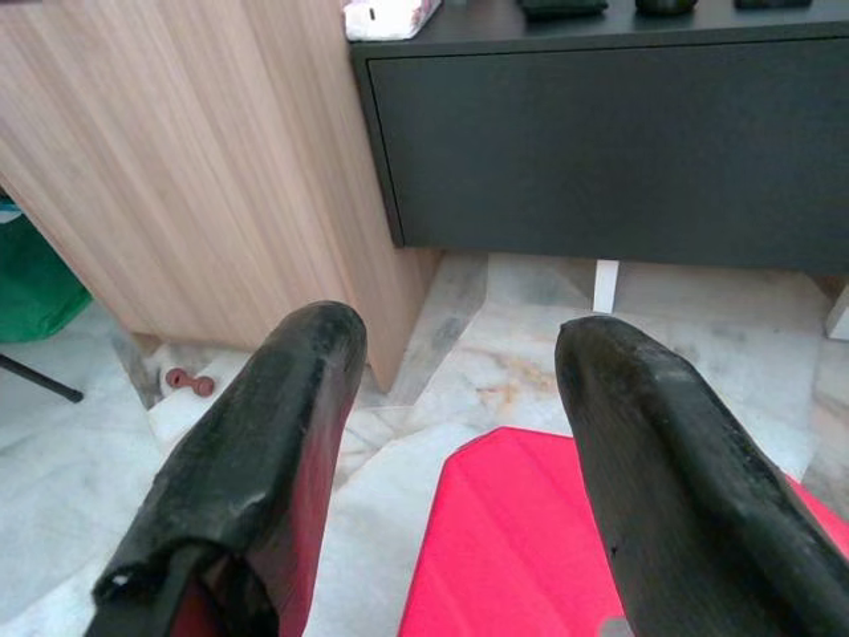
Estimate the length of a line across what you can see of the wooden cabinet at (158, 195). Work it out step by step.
Real span ≈ 59.7 cm
Edges: (11, 195), (378, 195)
Apparent span = 378 − 11 = 367 px
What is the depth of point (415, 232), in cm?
90.8
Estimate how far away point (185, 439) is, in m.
0.063
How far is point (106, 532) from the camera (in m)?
0.878
